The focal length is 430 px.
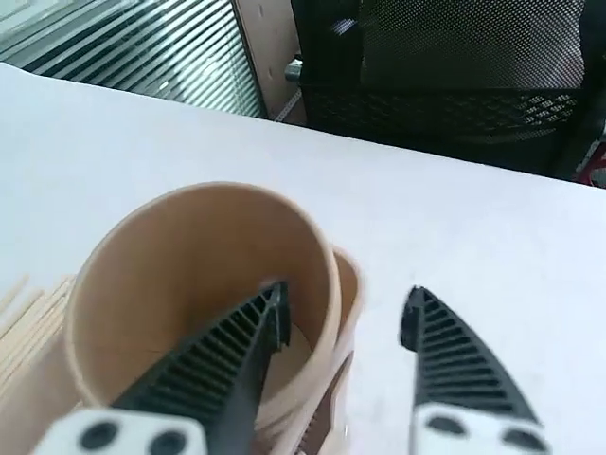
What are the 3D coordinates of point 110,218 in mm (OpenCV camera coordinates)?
(-181, -8, 382)

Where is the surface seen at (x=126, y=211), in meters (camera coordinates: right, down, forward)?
(-0.169, -0.014, 0.387)

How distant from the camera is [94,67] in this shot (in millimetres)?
825

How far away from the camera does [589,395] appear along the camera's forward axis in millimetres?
268

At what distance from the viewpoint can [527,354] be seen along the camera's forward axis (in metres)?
0.288

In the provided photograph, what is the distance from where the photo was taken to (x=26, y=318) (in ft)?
1.046

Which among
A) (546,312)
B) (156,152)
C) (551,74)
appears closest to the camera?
(546,312)

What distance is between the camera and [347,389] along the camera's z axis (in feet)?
0.914

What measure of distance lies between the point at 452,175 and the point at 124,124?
350 millimetres

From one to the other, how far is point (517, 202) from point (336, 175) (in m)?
0.162

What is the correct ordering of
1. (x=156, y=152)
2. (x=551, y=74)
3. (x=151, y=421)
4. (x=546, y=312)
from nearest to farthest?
(x=151, y=421) → (x=546, y=312) → (x=156, y=152) → (x=551, y=74)

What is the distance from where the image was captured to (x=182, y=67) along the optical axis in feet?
3.326

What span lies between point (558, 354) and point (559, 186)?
0.556ft

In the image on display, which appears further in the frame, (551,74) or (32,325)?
(551,74)

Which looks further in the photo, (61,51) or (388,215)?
(61,51)

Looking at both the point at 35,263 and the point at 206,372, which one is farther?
the point at 35,263

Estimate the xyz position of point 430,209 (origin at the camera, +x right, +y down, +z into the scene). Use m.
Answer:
(0.102, -0.016, 0.375)

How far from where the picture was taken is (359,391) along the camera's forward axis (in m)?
0.276

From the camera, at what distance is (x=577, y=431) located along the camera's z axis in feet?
0.837

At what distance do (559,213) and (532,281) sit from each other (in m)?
0.080

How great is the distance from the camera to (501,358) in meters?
0.286

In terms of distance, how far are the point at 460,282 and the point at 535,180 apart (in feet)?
0.468

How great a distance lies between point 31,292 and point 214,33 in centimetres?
89.8
